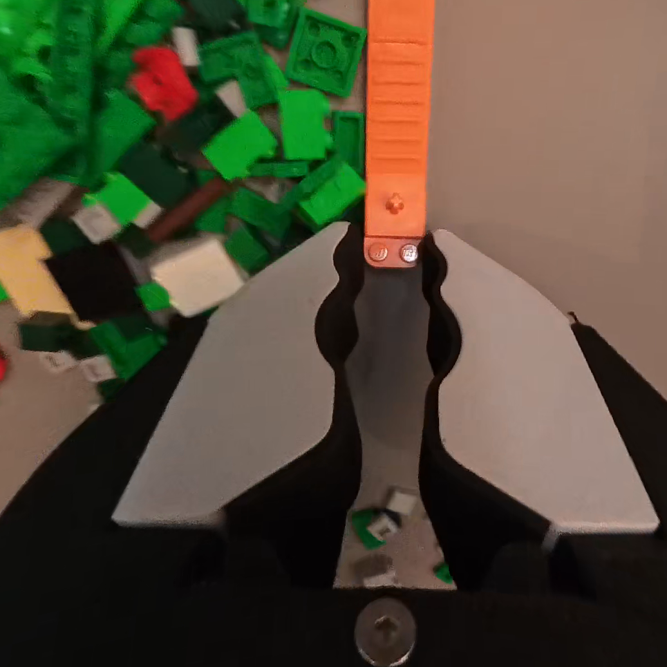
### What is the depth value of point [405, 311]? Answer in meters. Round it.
0.15 m

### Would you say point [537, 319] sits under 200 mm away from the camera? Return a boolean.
True

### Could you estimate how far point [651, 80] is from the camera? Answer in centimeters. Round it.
12 cm

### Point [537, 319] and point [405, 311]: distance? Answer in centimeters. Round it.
6 cm

